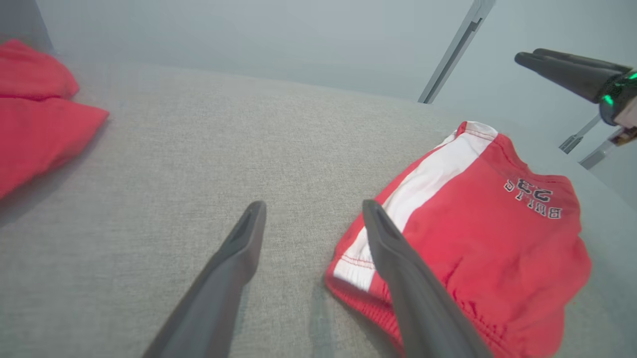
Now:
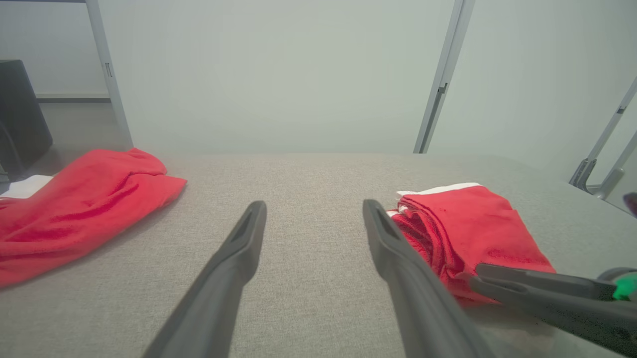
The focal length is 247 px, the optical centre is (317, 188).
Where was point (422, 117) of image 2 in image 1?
[441, 57]
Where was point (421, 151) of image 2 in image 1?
[426, 99]
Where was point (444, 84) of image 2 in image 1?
[477, 19]
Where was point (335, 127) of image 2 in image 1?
[337, 50]
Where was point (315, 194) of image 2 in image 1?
[326, 160]
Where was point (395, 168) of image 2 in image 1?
[425, 128]
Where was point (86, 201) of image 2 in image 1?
out of view
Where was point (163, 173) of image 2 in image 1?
[64, 94]
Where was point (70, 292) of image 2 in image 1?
out of view
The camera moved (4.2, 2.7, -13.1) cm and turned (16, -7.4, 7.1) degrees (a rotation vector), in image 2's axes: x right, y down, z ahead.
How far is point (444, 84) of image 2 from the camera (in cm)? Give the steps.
In image 1: (477, 19)
Lens distortion: too large to triangulate
Depth by eye ≈ 81.6 cm
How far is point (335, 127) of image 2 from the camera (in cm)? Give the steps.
In image 1: (337, 50)
Lens distortion: small
Without the rotation = (337, 50) rotated by (-16, 7.4, -7.1) degrees = (354, 126)
Disparity in x = 354 - 335 = 19 px
Pixels from centre = 354 - 317 = 37 px
Depth = (focal length · move right - pixels from centre · move ahead) / disparity = (247 · 4.2 - 37 · (-13.1)) / 19 = (1037.4 - (-484.7)) / 19 = 1522.1 / 19 = 80.1 cm
